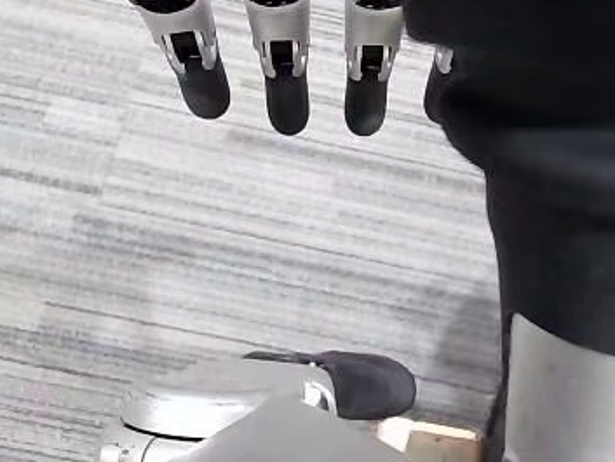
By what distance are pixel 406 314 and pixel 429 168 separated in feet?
0.56

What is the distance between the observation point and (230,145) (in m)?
0.60

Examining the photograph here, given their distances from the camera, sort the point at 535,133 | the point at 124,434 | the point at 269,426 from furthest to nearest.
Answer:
1. the point at 124,434
2. the point at 269,426
3. the point at 535,133

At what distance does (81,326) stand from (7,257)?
10.7 centimetres

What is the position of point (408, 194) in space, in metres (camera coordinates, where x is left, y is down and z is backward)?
(-0.114, -0.041, -0.585)

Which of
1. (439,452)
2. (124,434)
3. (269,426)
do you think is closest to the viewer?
(269,426)

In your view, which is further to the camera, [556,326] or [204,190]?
[204,190]

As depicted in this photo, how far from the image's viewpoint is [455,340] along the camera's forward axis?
1.786 ft

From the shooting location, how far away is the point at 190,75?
0.561 feet

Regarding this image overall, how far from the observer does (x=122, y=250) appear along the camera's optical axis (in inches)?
22.35

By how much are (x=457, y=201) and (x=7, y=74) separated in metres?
0.52

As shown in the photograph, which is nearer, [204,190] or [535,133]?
[535,133]

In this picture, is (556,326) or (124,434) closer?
(556,326)

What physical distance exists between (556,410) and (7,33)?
714 mm

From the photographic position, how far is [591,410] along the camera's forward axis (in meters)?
0.06

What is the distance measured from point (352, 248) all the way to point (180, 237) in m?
0.18

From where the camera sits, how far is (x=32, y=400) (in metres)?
0.53

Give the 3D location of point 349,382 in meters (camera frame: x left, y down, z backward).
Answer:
(-0.041, 0.149, -0.505)

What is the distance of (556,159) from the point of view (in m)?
0.05

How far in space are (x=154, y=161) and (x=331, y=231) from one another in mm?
209

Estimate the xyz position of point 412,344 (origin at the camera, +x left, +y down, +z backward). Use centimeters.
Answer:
(-11.1, 12.0, -54.3)

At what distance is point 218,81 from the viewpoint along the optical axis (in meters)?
0.18

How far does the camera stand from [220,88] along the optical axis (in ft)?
0.59
